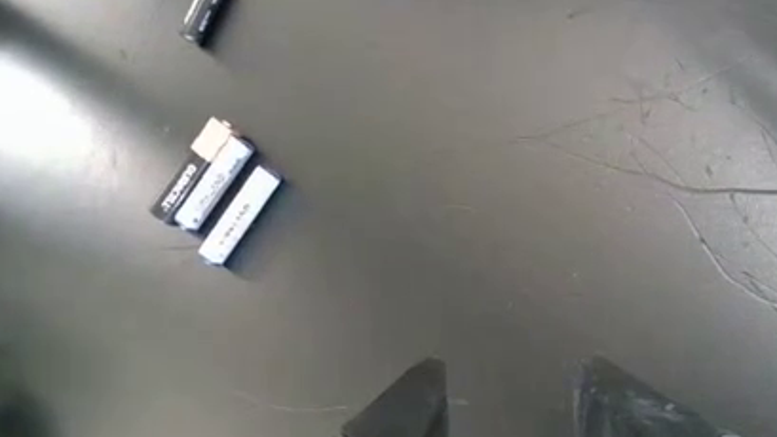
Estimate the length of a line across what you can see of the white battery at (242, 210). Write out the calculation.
Physical span ~ 4.3 cm
Edge pixels: (208, 260), (270, 171)
Apparent span = sqrt((270 - 208)**2 + (260 - 171)**2) = 108 px
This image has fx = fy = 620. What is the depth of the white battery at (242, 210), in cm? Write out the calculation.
Depth = focal length * physical span / apparent span = 620 * 4.3 / 108 = 24.7 cm
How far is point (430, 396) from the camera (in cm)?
8.9
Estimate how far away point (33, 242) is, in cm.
32.0
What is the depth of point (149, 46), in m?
0.313
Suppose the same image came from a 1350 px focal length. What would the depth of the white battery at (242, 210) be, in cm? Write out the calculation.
Depth = focal length * physical span / apparent span = 1350 * 4.3 / 108 = 53.8 cm
